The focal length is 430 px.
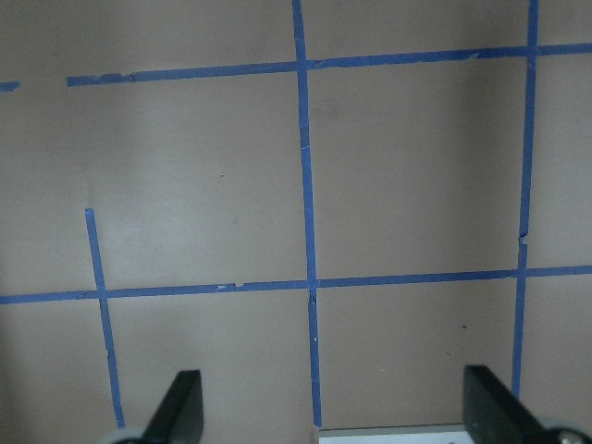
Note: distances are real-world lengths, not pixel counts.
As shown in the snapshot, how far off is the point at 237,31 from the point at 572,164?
385 millimetres

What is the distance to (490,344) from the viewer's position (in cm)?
50.8

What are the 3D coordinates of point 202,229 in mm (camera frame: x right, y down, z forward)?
(-108, 9, 487)

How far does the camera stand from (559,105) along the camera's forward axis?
0.45 meters

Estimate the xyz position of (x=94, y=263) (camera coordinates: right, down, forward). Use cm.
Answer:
(-23.5, 4.8, 49.7)

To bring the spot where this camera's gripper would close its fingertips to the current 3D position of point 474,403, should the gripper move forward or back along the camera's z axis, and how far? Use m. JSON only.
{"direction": "back", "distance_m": 0.025}

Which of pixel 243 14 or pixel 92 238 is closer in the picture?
pixel 243 14

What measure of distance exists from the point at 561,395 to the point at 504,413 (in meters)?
0.51

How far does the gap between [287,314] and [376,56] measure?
302mm

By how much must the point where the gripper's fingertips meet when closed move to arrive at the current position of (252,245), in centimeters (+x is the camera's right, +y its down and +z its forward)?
(-6.3, -3.1, 33.0)

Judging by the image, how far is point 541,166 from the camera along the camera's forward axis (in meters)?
0.47

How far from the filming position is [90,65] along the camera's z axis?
0.45m

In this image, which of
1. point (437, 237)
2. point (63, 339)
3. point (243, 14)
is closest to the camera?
point (243, 14)

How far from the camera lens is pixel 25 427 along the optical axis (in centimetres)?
54.3

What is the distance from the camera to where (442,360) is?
513 mm

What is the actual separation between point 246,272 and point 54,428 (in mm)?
326

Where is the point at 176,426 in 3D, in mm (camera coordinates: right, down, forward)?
(-33, 55, 116)

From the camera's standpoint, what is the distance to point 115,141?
0.47 m

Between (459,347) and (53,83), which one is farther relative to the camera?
(459,347)

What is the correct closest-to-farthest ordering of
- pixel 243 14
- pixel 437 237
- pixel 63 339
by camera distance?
pixel 243 14, pixel 437 237, pixel 63 339

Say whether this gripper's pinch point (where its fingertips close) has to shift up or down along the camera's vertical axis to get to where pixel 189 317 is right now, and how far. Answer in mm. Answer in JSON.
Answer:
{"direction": "down", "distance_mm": 55}

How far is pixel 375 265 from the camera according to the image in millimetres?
492

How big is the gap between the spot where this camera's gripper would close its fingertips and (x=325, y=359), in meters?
0.37

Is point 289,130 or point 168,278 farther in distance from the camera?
point 168,278

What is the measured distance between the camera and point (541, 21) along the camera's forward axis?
0.44m

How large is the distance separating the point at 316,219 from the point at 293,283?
80 mm

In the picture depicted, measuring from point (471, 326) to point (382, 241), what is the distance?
148 millimetres
